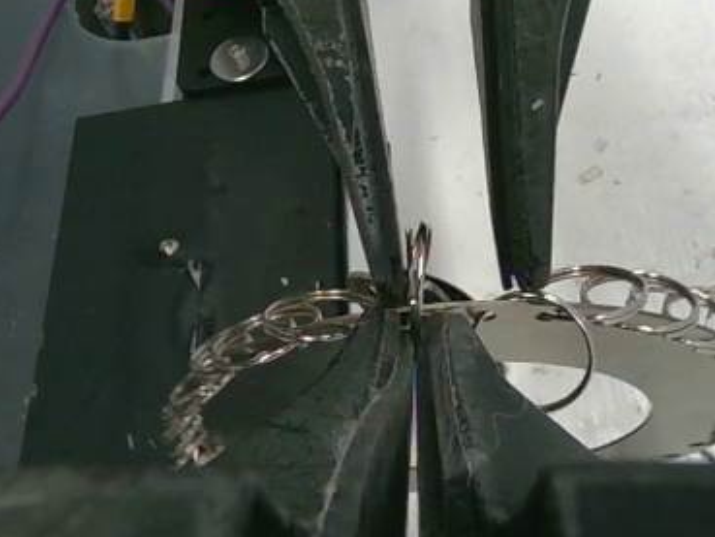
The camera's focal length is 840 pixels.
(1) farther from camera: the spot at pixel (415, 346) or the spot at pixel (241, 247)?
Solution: The spot at pixel (241, 247)
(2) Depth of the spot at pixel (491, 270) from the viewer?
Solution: About 0.348 m
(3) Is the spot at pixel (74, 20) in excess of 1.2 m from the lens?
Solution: No
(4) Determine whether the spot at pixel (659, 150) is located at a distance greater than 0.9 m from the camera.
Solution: No
